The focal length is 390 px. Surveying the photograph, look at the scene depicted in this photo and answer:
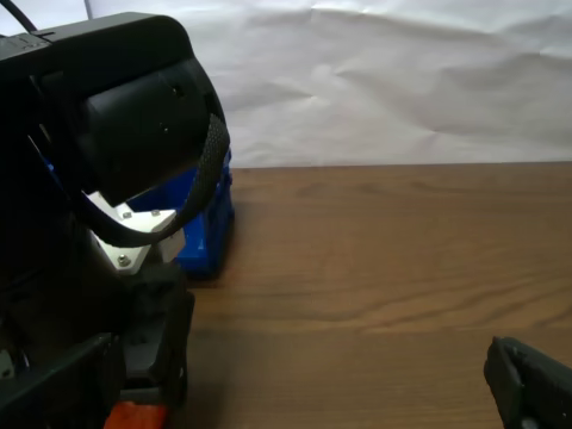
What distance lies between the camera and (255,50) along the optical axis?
1.617ft

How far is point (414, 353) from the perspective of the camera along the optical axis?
0.972 feet

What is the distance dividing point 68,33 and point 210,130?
55 mm

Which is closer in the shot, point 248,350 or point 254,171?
point 248,350

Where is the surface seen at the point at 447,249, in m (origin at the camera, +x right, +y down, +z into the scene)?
(0.175, 0.038, 0.413)

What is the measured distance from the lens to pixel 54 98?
0.129 m

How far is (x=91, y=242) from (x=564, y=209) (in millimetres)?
529

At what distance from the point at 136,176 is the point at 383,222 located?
14.38 inches

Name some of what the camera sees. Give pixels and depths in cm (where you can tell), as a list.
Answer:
- box (135, 416)
- tray (206, 227): 36.8 cm

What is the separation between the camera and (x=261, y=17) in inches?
18.66

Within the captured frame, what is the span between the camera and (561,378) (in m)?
0.071

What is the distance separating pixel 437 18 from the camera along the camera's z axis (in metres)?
0.462

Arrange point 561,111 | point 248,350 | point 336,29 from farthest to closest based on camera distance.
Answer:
point 561,111 → point 336,29 → point 248,350

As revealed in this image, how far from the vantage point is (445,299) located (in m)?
0.345

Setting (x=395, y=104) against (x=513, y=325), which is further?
(x=395, y=104)

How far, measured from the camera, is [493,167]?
58.9 cm

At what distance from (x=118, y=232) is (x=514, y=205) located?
1.601 ft

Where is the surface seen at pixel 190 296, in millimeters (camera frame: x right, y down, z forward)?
(-57, 49, 236)
